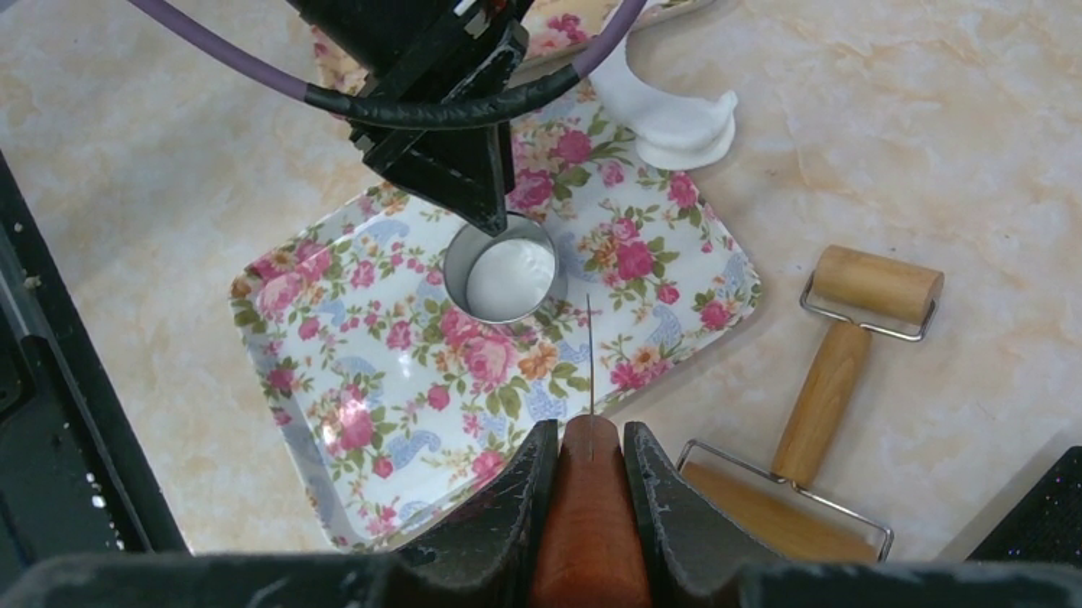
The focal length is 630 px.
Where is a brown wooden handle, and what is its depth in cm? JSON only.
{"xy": [827, 390], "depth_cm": 32.6}
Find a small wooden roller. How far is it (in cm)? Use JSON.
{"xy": [874, 282], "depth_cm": 32.8}
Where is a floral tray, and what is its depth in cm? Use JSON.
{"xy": [410, 390], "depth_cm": 39.0}
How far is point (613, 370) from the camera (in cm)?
37.4
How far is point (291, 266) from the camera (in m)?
0.426
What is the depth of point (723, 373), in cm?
36.7
